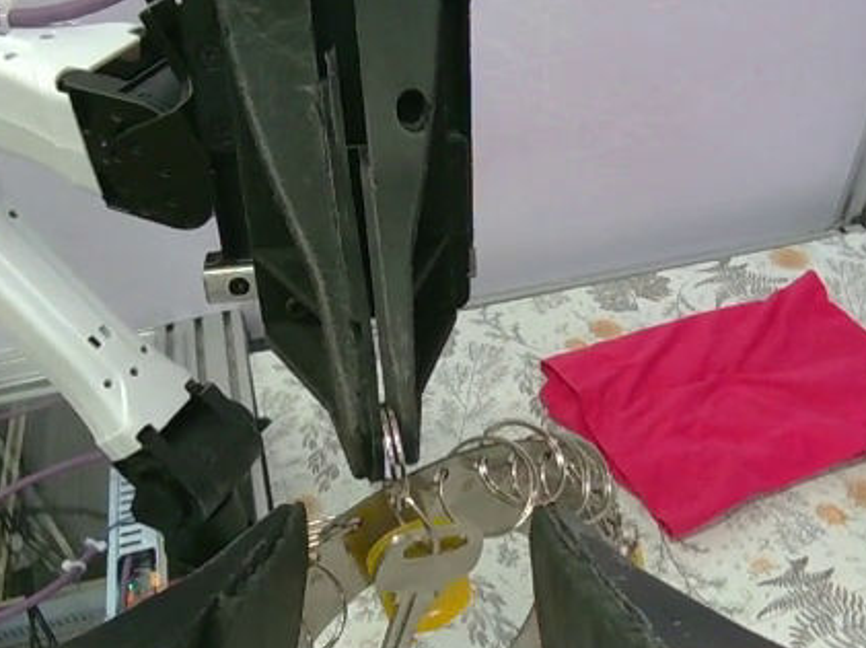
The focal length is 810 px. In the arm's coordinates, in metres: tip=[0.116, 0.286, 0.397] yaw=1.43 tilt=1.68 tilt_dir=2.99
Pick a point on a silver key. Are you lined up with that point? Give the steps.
Silver key: at (414, 574)
Spot straight below the gripper: below the picture
Offset right in the picture ≈ -0.003 m
Offset up in the picture ≈ 0.010 m
Picture right, in the arm's axes = (cos(yaw), sin(yaw)) = (cos(1.43), sin(1.43)) = (0.140, 0.990)
Picture up, in the arm's axes = (-sin(yaw), cos(yaw)) = (-0.990, 0.140)
Move = offset right × picture right + offset up × picture up = -0.003 × (0.140, 0.990) + 0.010 × (-0.990, 0.140) = (-0.010, -0.002) m
New position = tip + move = (0.116, 0.286) + (-0.010, -0.002) = (0.106, 0.284) m
Length of the move = √((-0.010)² + (-0.002)²) = 0.010 m
Lined up (within 0.02 m)? 0.010 < 0.02, so yes
